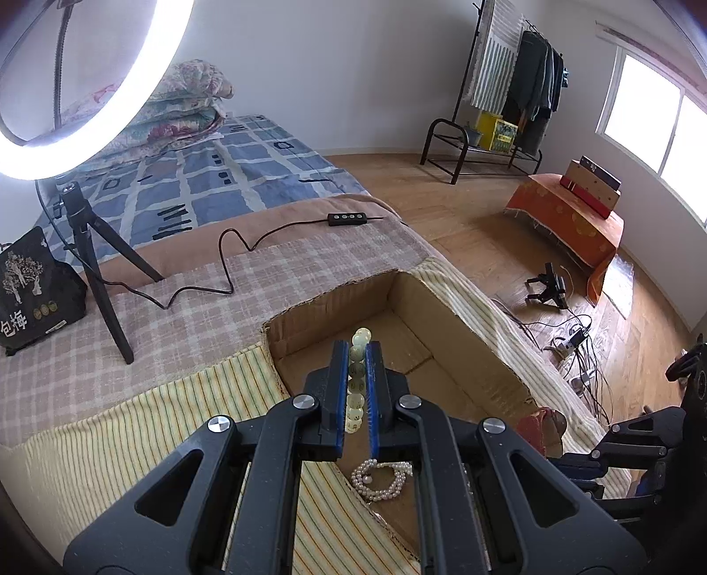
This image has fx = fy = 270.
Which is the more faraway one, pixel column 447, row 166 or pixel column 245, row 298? Pixel column 447, row 166
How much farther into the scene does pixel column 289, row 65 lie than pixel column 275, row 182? 49.6 centimetres
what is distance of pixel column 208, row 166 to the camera 62.2 centimetres
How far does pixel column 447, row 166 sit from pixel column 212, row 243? 184.9 centimetres
